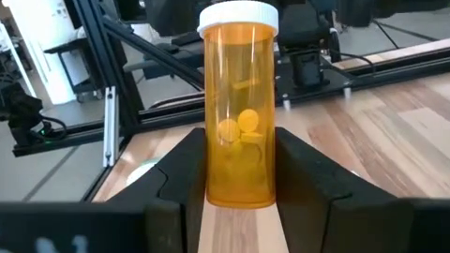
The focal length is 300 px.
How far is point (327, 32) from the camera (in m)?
0.512
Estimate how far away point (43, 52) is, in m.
3.885
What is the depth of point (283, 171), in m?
0.088
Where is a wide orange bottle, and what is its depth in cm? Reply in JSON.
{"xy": [238, 22], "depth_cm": 9.6}
